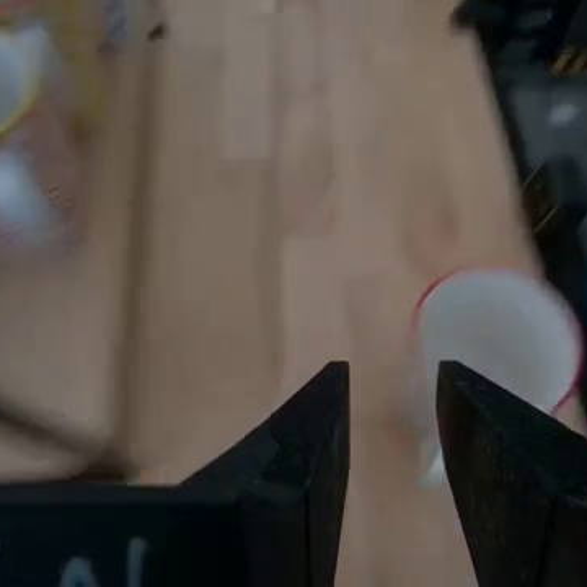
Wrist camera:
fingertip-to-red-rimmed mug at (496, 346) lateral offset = right: 2.6 inches
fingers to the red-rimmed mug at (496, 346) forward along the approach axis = 6.2 inches
